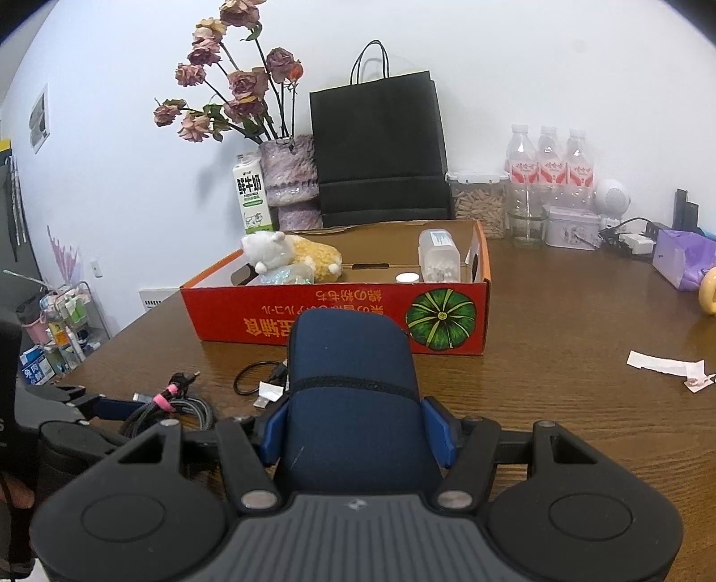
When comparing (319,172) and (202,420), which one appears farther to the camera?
(319,172)

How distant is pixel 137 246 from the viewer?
1093mm

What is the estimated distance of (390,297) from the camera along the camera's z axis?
27.5 cm

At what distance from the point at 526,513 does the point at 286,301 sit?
0.283 m

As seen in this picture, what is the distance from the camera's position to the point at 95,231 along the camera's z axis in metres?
1.157

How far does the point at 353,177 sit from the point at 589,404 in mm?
568

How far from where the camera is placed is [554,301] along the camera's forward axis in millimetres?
351

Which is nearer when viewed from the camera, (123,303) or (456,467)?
(456,467)

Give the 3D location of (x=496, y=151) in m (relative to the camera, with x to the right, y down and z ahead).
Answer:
(0.288, -0.358, 0.589)

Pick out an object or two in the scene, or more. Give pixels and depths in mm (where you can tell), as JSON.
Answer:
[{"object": "black paper bag", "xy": [381, 148], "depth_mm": 567}, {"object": "purple pack", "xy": [680, 259]}, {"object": "red cardboard box", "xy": [339, 295], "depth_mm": 287}, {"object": "dark blue pouch", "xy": [353, 394], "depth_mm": 113}, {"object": "clear container", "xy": [441, 255]}]

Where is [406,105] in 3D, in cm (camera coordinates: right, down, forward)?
(8.5, -39.4, 50.6)

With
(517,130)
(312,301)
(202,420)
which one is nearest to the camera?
(202,420)

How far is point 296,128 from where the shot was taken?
2.287 ft

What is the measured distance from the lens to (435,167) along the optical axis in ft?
1.796

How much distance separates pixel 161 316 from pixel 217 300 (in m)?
0.231

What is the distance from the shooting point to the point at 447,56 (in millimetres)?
509

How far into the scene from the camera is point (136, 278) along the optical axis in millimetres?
1189

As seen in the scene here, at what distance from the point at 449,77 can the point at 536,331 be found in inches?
22.41
